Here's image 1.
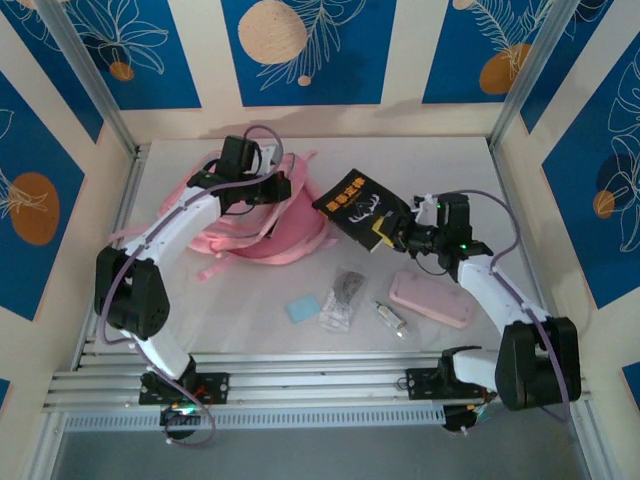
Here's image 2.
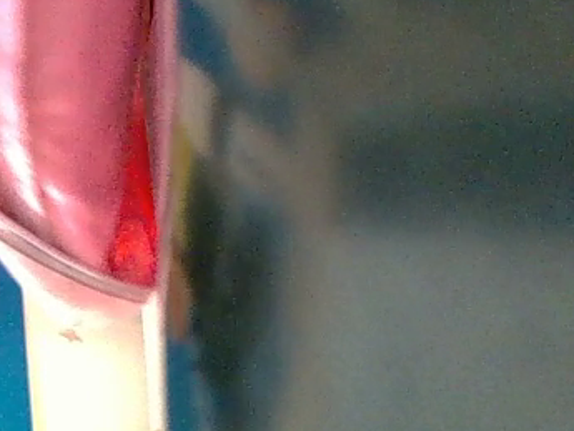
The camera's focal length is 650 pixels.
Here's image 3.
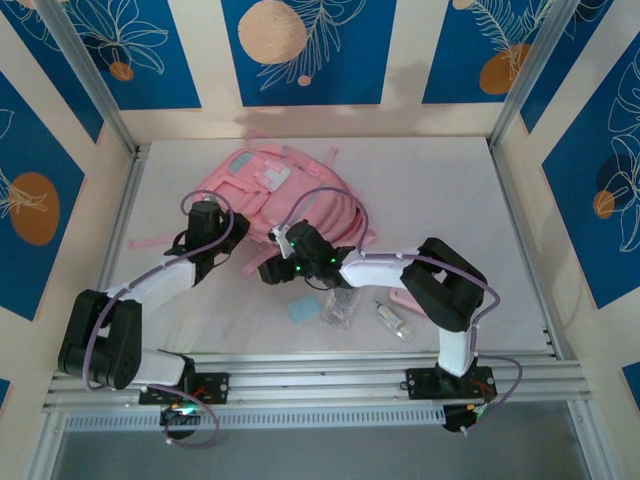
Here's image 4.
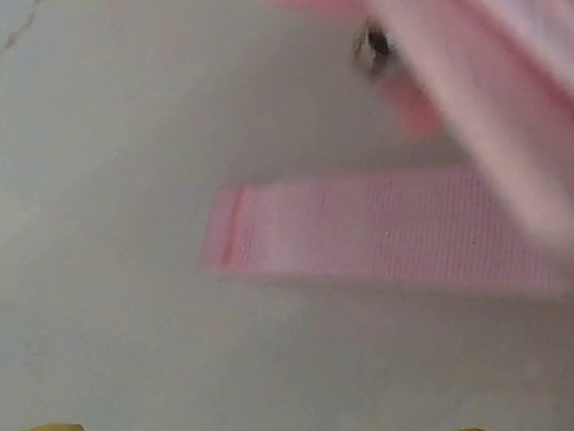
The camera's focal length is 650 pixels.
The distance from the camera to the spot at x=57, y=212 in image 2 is 282 mm.
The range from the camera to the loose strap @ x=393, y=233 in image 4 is 168 mm.
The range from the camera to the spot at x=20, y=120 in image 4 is 250 mm.
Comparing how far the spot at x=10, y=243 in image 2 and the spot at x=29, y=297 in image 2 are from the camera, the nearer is the spot at x=10, y=243 in image 2.
